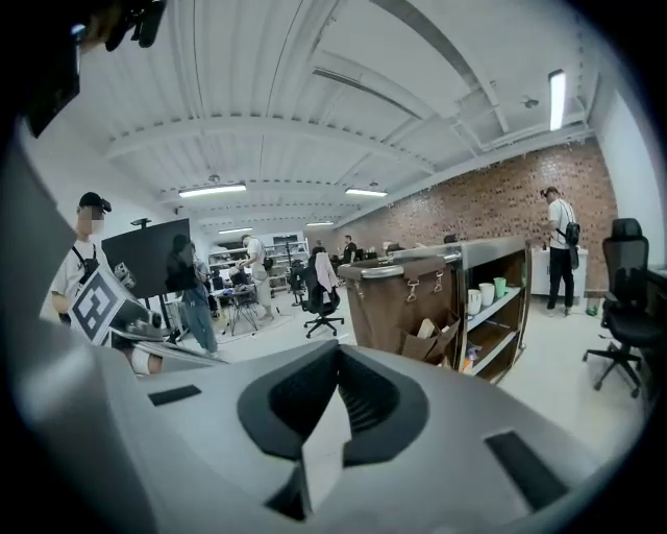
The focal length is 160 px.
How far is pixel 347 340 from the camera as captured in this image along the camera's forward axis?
185.9 cm

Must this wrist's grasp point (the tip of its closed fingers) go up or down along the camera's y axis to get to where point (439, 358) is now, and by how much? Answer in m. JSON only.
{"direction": "down", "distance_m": 0.261}

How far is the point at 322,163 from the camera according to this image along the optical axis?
2.736 metres

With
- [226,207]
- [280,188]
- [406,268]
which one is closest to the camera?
[406,268]

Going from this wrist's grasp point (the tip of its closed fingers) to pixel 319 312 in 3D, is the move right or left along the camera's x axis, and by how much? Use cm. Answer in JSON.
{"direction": "left", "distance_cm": 20.0}

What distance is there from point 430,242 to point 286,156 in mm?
3623

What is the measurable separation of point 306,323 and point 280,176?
300.4cm

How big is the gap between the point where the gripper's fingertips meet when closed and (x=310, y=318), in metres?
2.906

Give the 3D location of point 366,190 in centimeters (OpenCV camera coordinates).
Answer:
(72.7, -172.3, 338.1)

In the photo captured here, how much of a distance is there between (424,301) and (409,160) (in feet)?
10.666

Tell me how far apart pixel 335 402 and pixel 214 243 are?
5.789 m

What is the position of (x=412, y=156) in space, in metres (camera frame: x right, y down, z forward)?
(1.546, -2.160, 2.584)

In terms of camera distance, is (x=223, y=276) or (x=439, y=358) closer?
(x=439, y=358)

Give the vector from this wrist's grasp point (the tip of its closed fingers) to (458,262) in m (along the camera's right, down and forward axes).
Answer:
(0.401, -0.062, 0.320)

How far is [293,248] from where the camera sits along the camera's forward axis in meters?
4.988

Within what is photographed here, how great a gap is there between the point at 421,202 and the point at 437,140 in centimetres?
167.7

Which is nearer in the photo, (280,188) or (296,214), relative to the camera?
(280,188)

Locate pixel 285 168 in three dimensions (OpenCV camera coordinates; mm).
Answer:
(-977, -1896, 2720)

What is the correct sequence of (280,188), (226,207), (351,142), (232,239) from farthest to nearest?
(232,239) → (226,207) → (280,188) → (351,142)

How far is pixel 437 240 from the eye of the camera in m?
3.285

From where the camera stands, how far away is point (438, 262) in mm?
396

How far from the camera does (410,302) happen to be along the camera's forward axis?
0.402m

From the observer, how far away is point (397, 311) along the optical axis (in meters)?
0.405

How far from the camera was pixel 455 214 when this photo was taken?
9.114 ft

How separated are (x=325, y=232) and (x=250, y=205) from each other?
2.601 meters

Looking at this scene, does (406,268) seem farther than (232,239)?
No

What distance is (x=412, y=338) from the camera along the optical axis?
1.204ft
